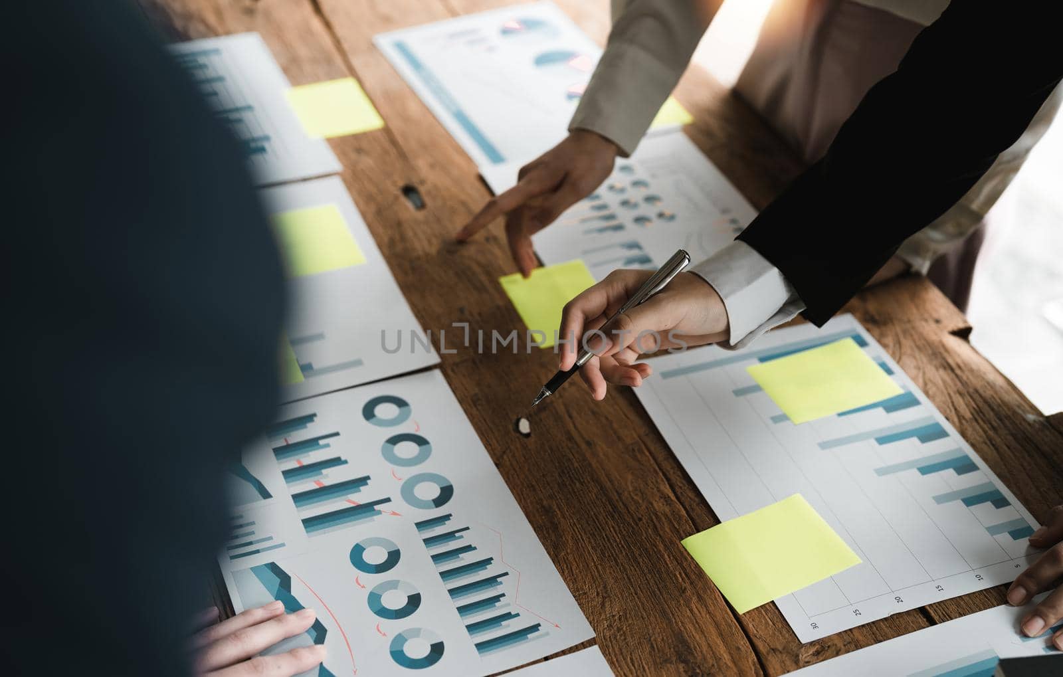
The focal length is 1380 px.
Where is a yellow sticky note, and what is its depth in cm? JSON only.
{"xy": [770, 552], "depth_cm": 90.5}
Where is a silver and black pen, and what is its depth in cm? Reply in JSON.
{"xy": [624, 308], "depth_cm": 92.9}
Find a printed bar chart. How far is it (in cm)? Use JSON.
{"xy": [843, 478], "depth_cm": 95.6}
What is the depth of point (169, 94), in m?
0.546
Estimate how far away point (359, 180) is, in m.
1.137
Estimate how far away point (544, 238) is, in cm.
111.1
